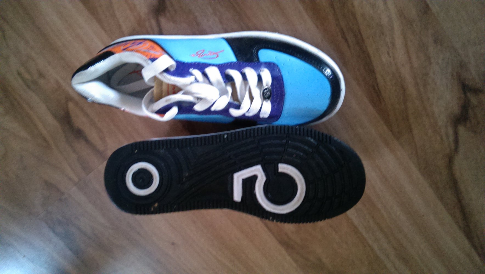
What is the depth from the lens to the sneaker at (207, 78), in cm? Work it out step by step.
Opposite edges: (72, 74), (344, 81)
Real size across the line of sight ≈ 28.6 cm
Apparent size = √((344 - 72)² + (81 - 74)²) = 272 px
Focal length ≈ 360 px
Distance = focal length · real size / apparent size = 360 · 28.6 / 272 = 37.9 cm
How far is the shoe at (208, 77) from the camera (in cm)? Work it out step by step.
Opposite edges: (71, 77), (345, 87)
Real size across the line of sight ≈ 28.9 cm
Apparent size = √((345 - 71)² + (87 - 77)²) = 274 px
Distance = focal length · real size / apparent size = 360 · 28.9 / 274 = 38.0 cm
